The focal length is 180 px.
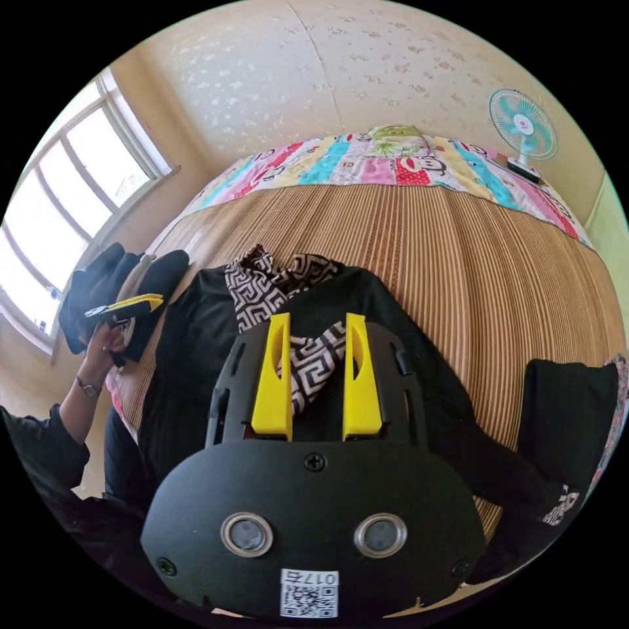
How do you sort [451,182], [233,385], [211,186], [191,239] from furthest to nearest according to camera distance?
1. [211,186]
2. [191,239]
3. [451,182]
4. [233,385]

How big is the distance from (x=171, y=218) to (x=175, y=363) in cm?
146.9

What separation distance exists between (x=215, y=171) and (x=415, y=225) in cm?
171.7

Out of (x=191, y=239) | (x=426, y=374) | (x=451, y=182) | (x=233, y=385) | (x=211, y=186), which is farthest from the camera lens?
(x=211, y=186)

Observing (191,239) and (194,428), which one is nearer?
(194,428)

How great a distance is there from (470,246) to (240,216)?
1.944 ft

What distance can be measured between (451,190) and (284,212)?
457mm

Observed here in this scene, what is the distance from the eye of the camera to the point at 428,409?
16.6 centimetres

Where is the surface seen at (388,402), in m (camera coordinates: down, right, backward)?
(0.032, 0.029, -0.066)

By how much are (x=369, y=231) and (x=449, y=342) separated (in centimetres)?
24.3

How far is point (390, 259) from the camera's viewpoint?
0.279 meters

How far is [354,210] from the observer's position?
0.364 meters

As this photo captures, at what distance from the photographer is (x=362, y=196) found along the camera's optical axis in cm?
38.5

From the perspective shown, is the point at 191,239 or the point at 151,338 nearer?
the point at 151,338

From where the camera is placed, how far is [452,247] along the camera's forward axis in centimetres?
25.1

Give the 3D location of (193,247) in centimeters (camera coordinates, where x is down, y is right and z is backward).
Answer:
(-24.1, -39.9, -49.6)

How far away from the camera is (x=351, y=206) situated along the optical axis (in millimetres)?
377

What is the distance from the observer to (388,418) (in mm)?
61

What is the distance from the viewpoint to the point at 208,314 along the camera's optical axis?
12.41 inches

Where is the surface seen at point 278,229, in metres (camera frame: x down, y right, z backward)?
(-0.214, -0.086, -0.394)

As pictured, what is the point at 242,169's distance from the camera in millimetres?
840

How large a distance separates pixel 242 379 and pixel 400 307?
216 millimetres

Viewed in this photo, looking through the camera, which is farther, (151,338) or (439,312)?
(151,338)
